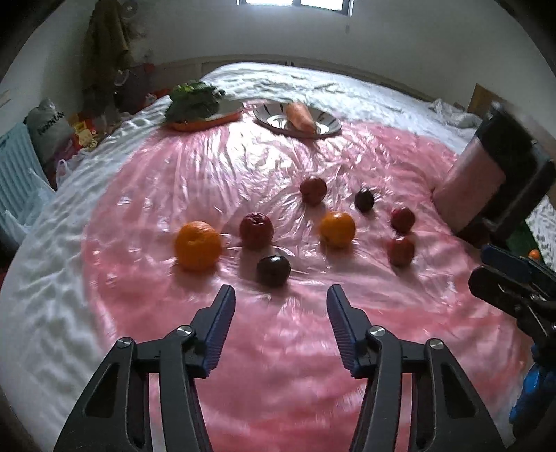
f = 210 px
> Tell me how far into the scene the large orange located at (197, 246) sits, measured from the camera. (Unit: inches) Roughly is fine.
about 7 in
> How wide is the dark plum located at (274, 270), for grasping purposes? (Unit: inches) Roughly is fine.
about 1 in
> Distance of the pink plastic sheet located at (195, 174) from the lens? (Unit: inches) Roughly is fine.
about 10 in
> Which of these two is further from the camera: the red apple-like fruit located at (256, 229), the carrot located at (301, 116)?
the carrot
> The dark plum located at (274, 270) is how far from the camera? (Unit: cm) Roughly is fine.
about 18 cm
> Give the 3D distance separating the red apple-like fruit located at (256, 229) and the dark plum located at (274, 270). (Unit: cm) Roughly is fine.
about 4 cm
